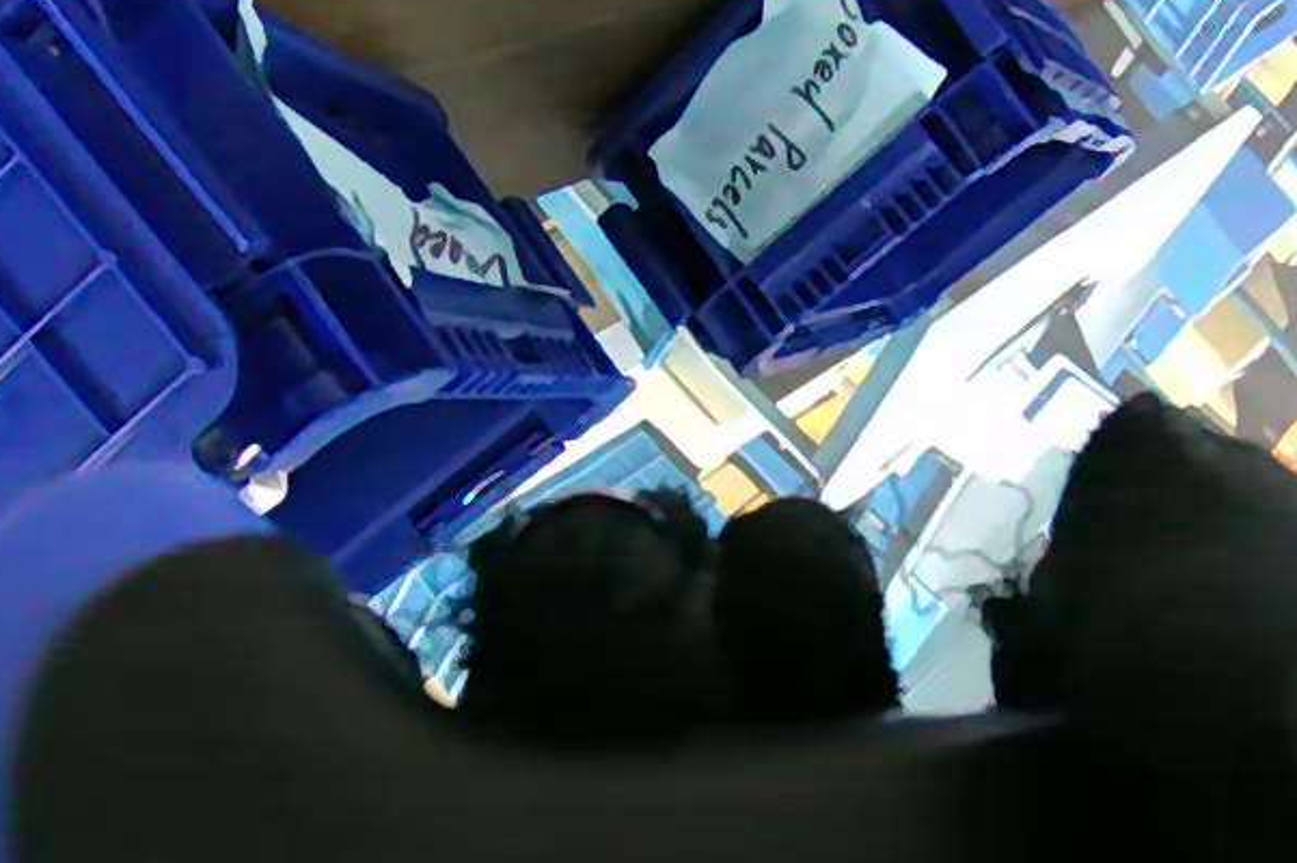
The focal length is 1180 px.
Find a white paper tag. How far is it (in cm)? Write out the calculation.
Position in the image: (816, 85)
Edges: (669, 190), (861, 10)
Apparent size = √((861 − 669)² + (190 − 10)²) = 263 px
Physical size ≈ 12.4 cm
Depth = focal length × physical size ÷ apparent size = 1180 × 12.4 ÷ 263 = 55.6 cm
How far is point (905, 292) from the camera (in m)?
0.768
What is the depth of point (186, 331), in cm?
25.6
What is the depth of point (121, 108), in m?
0.249
